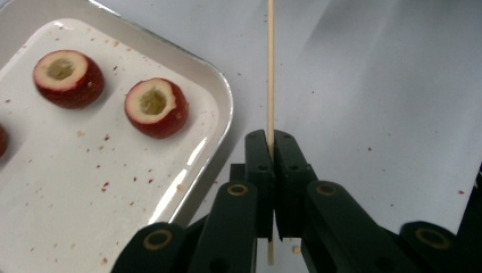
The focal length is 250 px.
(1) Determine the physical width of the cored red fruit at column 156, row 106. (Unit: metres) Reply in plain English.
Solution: I'd say 0.029 m.
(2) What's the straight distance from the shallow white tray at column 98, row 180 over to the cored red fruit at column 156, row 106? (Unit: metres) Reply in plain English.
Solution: ~0.052 m
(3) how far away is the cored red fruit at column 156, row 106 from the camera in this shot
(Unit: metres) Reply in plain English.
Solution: Approximately 0.126 m.
